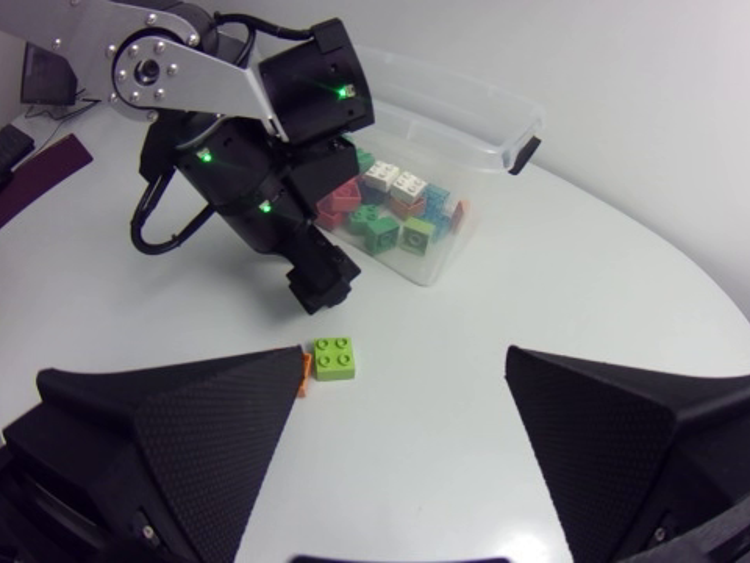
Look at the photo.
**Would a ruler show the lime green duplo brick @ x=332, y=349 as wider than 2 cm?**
Yes.

